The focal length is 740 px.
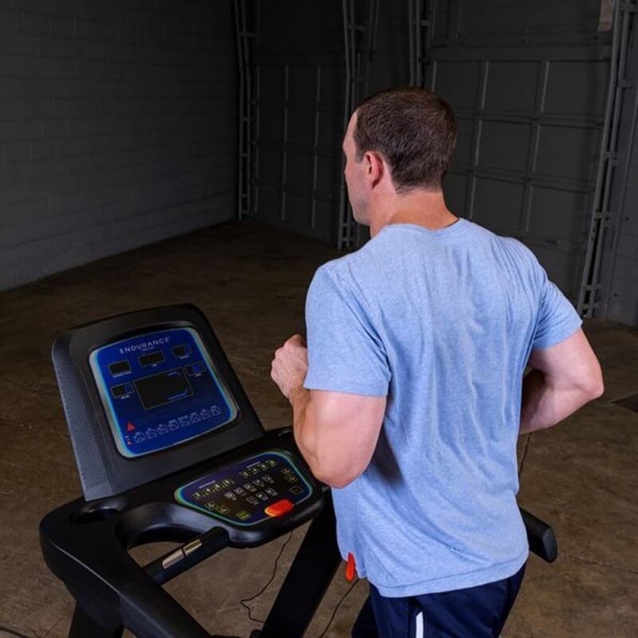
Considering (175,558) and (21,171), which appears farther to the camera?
(21,171)

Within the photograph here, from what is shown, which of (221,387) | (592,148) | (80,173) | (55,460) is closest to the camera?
(221,387)

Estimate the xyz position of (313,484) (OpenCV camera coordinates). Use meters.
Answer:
(-0.01, 0.33, 1.49)

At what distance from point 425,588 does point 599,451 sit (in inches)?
115

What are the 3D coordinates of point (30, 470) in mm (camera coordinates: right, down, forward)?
(-1369, 718, 3518)

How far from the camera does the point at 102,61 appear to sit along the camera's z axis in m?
7.09

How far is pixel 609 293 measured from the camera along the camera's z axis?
236 inches

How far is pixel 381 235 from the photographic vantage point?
1.17 m

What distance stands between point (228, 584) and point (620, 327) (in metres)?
4.27

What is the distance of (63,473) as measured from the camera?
3.51m

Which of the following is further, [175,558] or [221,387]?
[221,387]

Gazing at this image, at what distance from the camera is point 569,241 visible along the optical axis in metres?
6.20

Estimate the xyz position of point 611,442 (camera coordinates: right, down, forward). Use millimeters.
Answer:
(1574, 663, 3988)

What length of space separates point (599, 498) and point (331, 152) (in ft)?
18.8

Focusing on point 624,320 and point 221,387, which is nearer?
point 221,387

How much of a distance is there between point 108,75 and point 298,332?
11.5ft

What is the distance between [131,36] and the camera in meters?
7.43

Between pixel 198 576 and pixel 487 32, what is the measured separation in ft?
18.0

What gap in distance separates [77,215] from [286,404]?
12.3ft

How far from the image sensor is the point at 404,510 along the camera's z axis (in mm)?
1266

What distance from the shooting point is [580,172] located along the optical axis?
6012 millimetres

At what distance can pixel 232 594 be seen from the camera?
2713mm

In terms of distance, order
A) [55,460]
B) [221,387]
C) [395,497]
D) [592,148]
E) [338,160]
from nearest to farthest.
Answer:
1. [395,497]
2. [221,387]
3. [55,460]
4. [592,148]
5. [338,160]
